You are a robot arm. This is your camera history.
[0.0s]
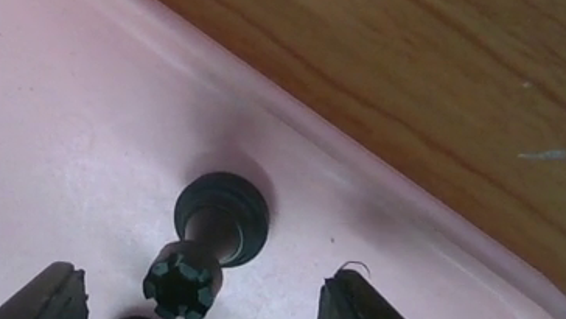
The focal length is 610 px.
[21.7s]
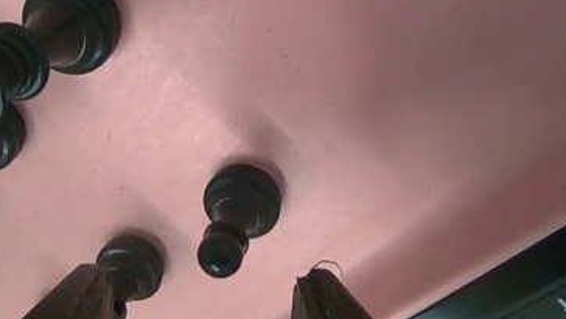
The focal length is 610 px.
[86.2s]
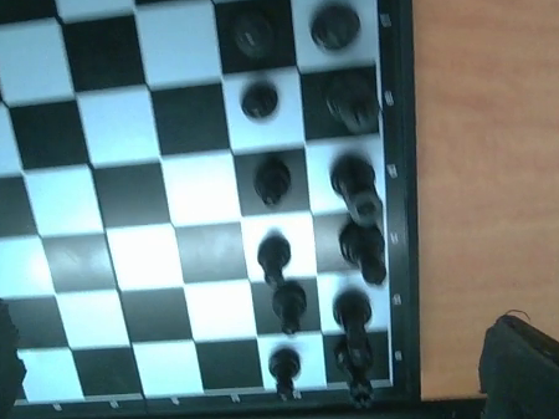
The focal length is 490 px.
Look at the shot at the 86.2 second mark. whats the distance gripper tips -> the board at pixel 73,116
It's 14.9 centimetres.
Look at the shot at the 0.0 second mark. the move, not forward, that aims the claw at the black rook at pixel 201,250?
That's 0.1 centimetres to the left and 0.9 centimetres up.
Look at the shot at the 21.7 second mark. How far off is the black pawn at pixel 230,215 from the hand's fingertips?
Looks like 2.4 centimetres.
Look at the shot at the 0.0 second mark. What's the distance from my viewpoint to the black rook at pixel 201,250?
I'd estimate 9.3 centimetres.
